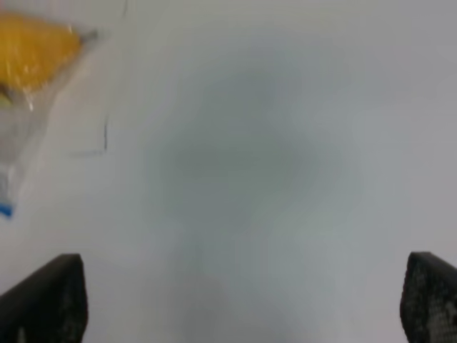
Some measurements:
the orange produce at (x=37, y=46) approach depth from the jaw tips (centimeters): 40.2
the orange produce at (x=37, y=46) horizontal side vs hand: left
